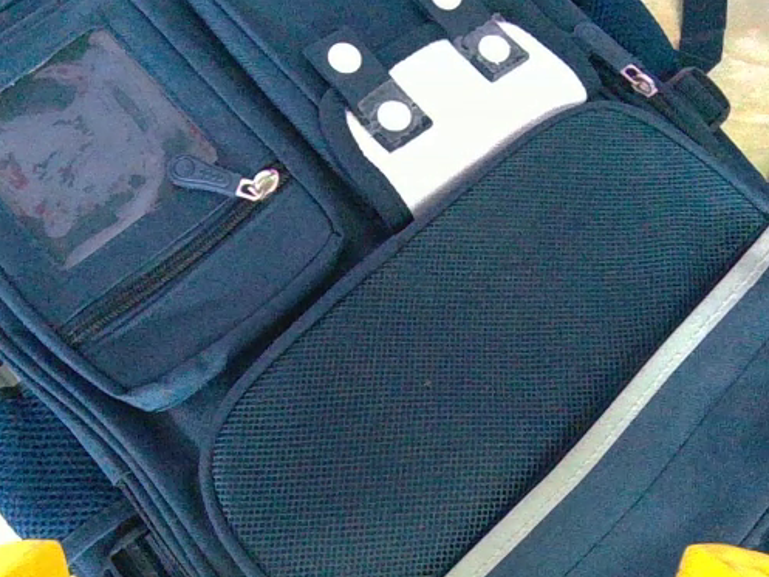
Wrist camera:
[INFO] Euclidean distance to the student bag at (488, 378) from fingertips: 5.0 inches
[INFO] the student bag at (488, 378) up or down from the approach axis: down
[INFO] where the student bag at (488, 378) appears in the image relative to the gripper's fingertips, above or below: above
